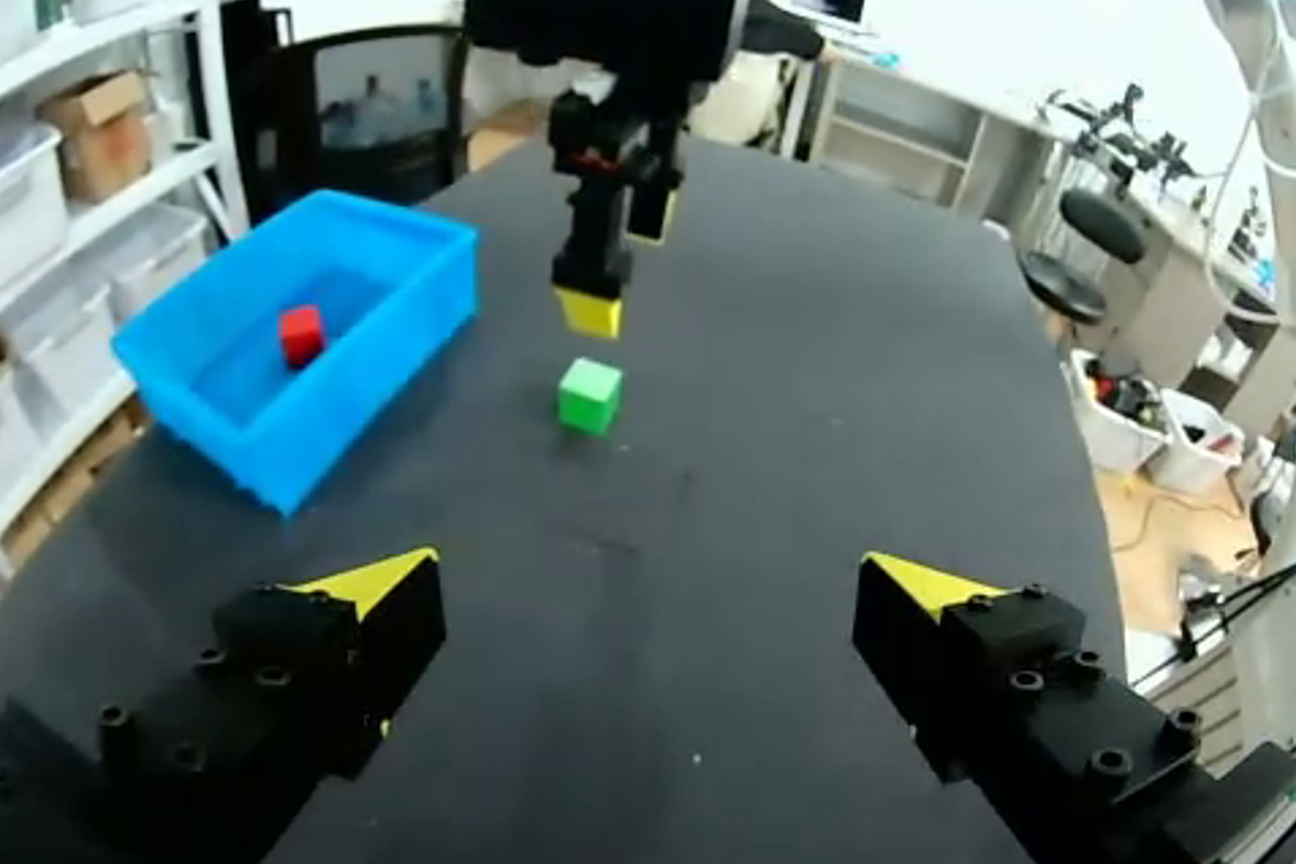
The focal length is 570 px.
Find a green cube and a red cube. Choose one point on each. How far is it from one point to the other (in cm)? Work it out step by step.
Green cube: pixel (590, 384), depth ≈ 34.2 cm
Red cube: pixel (302, 324), depth ≈ 33.9 cm
Offset across the image ≈ 20.4 cm
Depth offset = 34.2 − 33.9 = 0.3 cm
Distance = √(offset across the image² + depth offset²) = √(20.4² + 0.3²) = 20.4 cm
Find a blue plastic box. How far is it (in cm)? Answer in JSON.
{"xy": [387, 270], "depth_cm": 42.2}
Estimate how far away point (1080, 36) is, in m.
2.05
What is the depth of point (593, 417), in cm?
34.3
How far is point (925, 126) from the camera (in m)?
2.54
